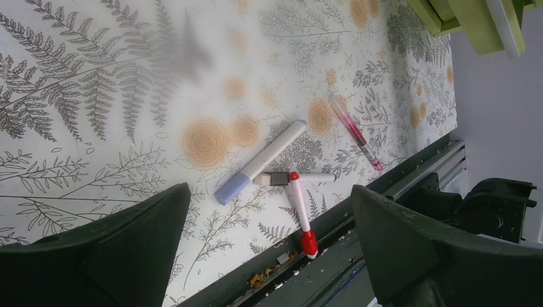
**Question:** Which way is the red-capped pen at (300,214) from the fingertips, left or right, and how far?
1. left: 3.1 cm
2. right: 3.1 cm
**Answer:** 2

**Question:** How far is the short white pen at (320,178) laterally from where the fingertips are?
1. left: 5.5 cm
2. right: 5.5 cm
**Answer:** 2

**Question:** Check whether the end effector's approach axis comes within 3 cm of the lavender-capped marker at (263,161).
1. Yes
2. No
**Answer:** 2

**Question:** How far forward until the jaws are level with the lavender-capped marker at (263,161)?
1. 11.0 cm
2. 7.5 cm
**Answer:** 2

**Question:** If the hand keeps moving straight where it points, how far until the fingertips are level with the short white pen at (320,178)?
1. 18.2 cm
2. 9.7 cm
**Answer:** 2

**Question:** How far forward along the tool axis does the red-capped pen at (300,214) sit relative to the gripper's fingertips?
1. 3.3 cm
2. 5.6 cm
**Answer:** 2

